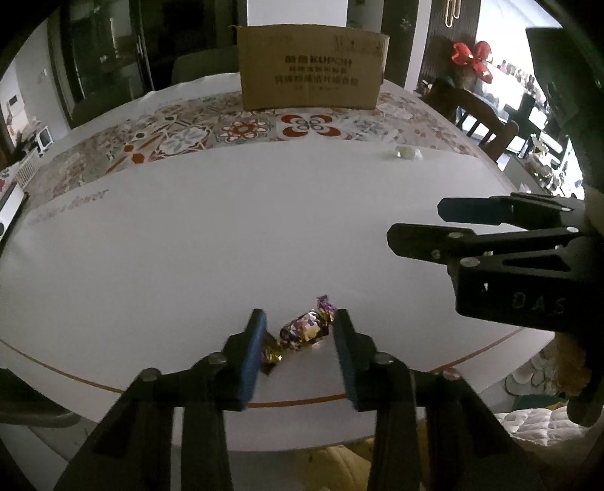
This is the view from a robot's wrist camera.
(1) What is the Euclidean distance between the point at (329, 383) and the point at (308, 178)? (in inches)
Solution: ~7 in
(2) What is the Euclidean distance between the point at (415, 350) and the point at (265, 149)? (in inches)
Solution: ~9 in
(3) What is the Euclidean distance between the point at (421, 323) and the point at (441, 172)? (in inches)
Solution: ~8 in
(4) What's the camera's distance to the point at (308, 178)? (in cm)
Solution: ~21 cm
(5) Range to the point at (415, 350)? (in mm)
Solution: ~122 mm
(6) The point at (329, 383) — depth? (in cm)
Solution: ~11 cm
